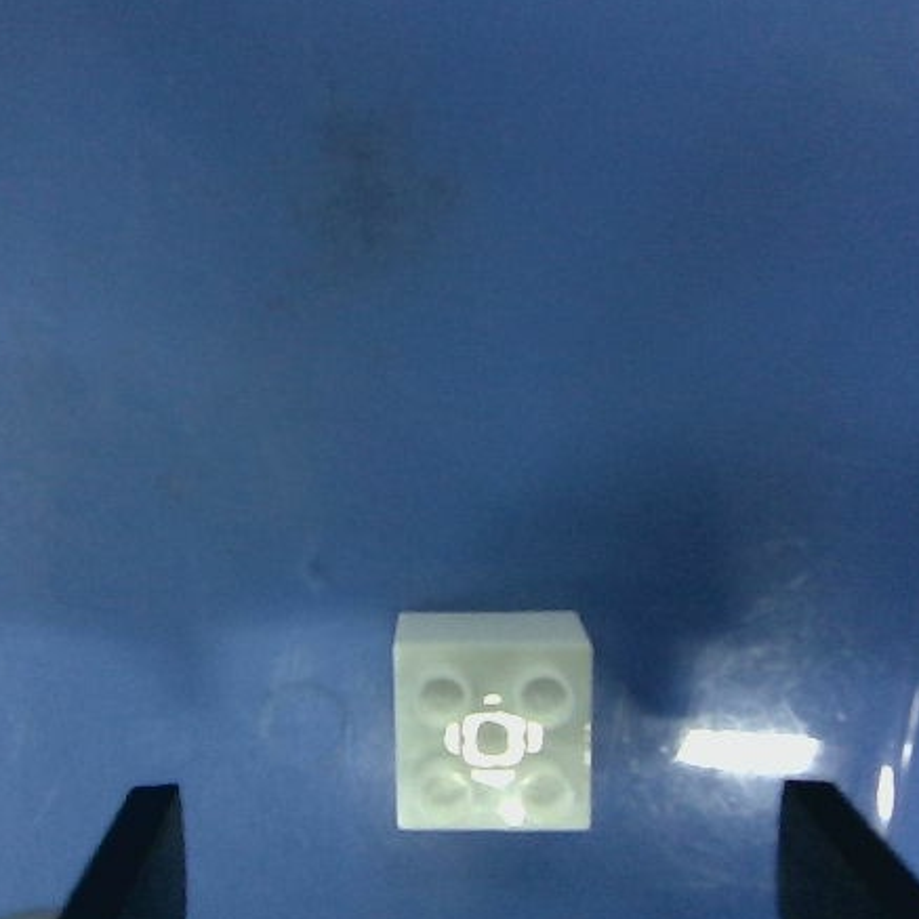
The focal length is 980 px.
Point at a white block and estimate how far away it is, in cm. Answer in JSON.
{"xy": [491, 684], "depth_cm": 15.4}
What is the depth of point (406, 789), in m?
0.156
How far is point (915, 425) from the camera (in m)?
0.167
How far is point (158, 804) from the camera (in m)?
0.137
